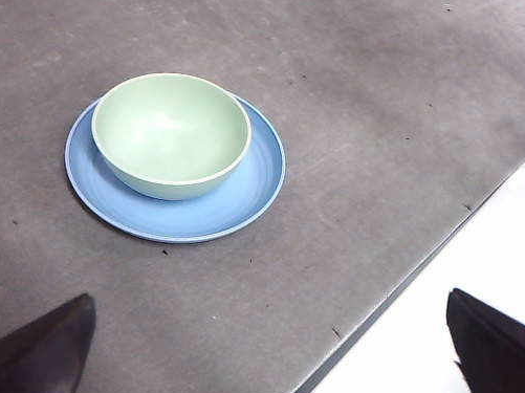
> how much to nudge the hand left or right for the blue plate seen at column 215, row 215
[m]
left 0.054m
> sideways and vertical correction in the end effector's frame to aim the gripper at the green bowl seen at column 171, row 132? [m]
left 0.105m, then down 0.044m
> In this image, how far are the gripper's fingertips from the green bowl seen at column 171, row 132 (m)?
0.387m
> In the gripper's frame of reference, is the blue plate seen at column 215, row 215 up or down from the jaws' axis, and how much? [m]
down 0.102m
